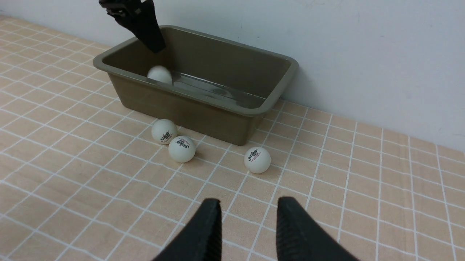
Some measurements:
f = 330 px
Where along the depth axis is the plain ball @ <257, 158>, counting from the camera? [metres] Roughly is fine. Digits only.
0.47

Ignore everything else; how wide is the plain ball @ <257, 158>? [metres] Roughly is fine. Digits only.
0.04

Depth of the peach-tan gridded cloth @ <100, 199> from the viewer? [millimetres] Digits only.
429

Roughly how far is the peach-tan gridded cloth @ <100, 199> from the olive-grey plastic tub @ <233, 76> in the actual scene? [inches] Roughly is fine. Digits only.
14

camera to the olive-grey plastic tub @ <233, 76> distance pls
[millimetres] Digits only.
677

